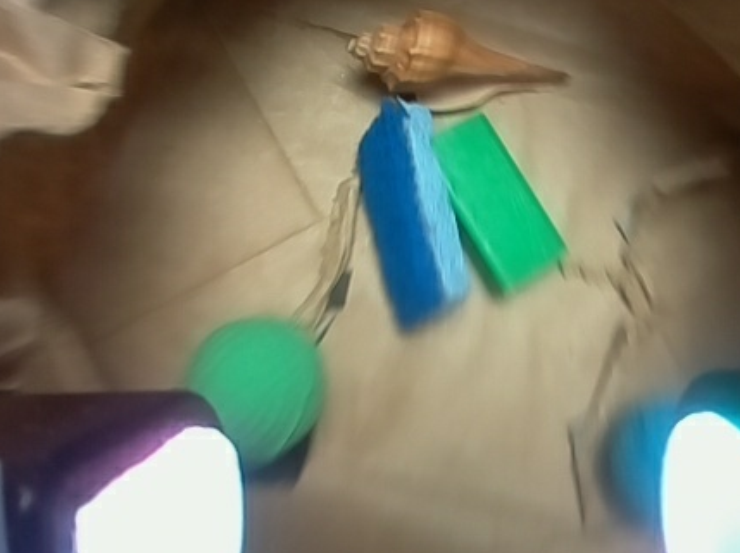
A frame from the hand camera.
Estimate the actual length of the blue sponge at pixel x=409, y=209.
That's around 7.5 cm.

